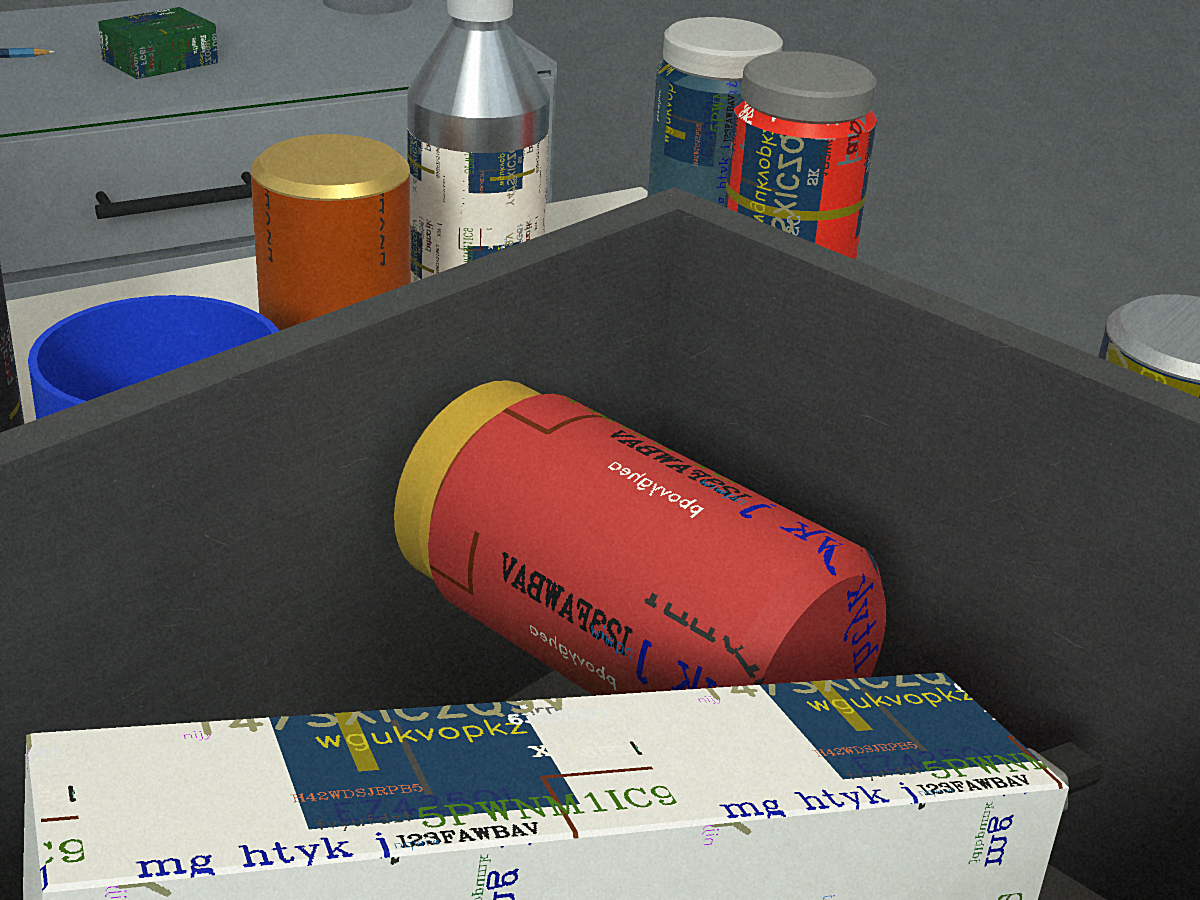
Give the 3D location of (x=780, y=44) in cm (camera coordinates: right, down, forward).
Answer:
(9.0, -20.3, 81.4)

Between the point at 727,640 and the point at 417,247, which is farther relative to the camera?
the point at 417,247

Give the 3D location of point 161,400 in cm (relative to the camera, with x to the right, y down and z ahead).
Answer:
(-11.1, -1.2, 41.1)

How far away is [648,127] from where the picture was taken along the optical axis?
9.638ft

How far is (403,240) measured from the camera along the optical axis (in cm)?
69.1

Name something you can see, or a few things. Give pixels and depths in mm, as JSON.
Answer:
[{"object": "jar", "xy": [627, 553], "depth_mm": 414}]

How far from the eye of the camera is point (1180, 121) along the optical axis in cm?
312.3

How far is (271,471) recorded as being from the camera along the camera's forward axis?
44.7 centimetres

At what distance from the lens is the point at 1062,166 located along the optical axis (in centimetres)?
288.2

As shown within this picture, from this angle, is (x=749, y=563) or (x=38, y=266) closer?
(x=749, y=563)

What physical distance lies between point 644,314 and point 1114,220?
2318mm

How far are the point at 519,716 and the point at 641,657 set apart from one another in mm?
98

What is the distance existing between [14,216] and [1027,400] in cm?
97.5

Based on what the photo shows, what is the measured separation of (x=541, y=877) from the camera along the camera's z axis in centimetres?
28.0

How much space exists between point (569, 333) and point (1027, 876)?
0.25 metres

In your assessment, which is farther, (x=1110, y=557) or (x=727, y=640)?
(x=1110, y=557)

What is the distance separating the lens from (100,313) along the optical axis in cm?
61.4

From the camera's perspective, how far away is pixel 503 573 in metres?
0.44
